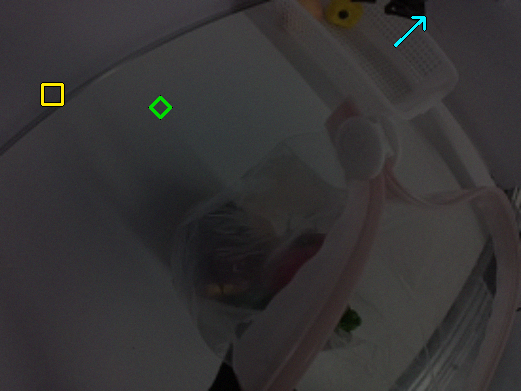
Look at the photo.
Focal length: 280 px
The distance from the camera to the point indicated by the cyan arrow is 45.1 cm.
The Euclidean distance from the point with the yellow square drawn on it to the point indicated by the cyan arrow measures 75.6 cm.
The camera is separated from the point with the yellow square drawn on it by 36.0 cm.
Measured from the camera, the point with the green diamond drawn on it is 39.4 cm away.
